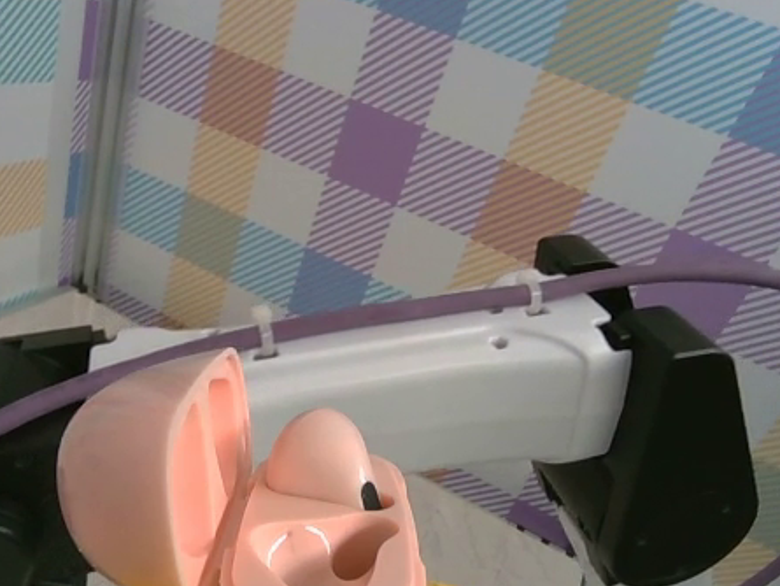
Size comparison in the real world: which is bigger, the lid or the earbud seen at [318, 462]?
the lid
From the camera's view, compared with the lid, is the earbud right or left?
right
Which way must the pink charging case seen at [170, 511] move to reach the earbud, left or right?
right
